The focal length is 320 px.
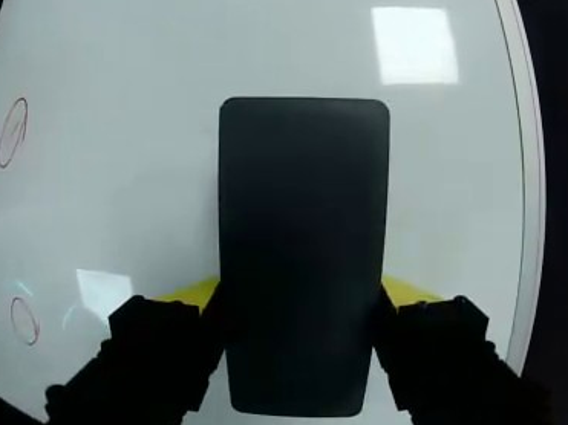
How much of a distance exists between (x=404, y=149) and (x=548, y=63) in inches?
4.62

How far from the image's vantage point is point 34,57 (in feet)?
0.534

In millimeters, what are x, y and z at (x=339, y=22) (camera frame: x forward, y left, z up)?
(142, -28, 96)

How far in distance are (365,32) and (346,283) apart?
122mm

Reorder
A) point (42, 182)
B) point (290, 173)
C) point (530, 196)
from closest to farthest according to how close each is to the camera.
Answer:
1. point (290, 173)
2. point (530, 196)
3. point (42, 182)

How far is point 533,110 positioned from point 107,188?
249 millimetres

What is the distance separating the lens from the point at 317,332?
103 mm

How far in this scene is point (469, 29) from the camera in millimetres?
134

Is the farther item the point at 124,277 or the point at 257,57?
the point at 124,277

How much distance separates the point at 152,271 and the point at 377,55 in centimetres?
16.7

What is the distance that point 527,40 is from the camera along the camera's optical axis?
130mm

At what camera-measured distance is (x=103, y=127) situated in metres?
0.162

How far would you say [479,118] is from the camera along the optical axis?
0.141m

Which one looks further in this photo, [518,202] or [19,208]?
[19,208]

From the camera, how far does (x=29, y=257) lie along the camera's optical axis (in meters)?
0.183

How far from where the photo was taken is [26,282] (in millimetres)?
187

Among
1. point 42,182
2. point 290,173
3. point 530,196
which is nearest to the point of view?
point 290,173

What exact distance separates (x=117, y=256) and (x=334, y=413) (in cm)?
14.2

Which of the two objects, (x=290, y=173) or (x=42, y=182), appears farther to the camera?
(x=42, y=182)

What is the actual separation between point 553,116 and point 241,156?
0.594 ft

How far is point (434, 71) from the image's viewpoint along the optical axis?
5.52 inches

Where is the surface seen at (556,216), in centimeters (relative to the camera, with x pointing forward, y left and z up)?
(14.4, -16.3, -1.1)

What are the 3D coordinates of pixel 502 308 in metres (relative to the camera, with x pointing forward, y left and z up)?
(0.153, -0.127, -0.062)
